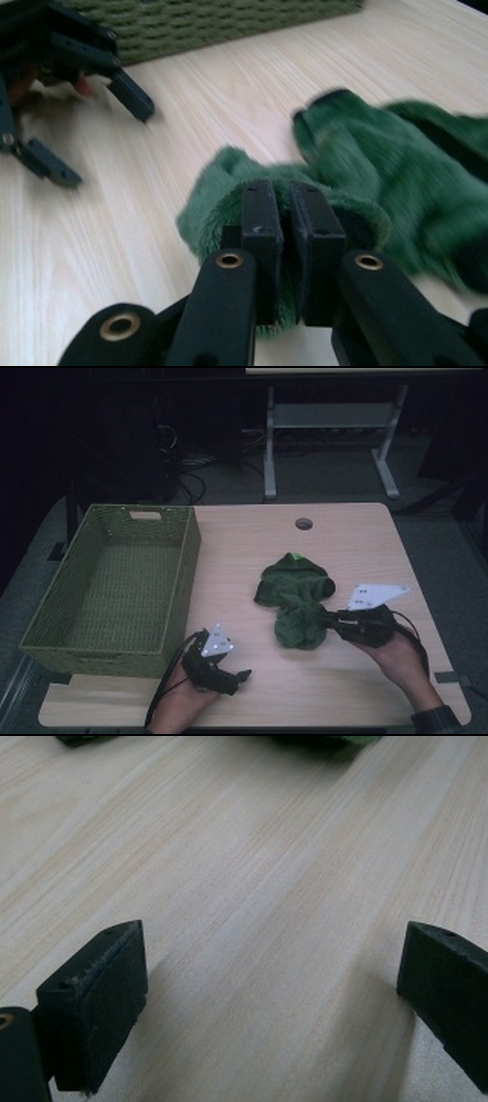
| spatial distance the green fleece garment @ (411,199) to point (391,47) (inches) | 10 |
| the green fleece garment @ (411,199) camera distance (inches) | 7 |
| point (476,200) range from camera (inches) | 7 |
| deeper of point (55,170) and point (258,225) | point (55,170) |
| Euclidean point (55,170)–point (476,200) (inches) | 10 |
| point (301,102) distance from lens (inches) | 12 |
